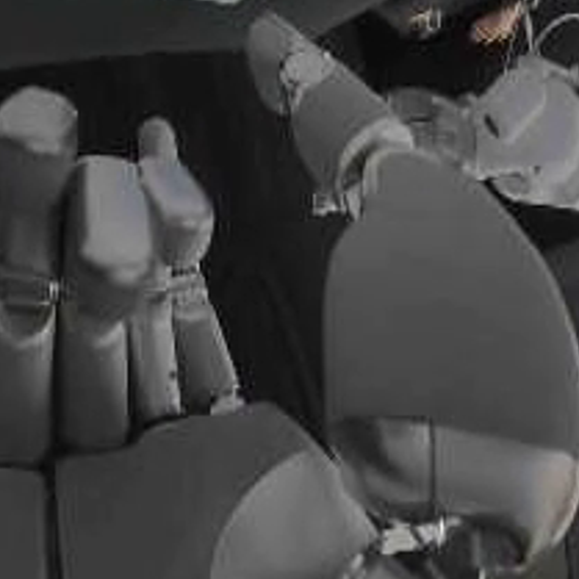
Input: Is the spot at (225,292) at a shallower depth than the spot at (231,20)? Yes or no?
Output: no
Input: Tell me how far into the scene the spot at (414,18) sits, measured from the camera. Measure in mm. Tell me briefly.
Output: 1421 mm.
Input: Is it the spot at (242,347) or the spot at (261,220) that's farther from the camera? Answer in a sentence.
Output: The spot at (261,220) is farther.
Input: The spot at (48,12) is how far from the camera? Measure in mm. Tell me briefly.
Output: About 177 mm from the camera.
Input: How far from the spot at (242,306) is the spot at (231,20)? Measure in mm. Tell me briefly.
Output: Looks like 578 mm.
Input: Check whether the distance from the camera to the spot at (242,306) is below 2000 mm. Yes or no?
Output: yes
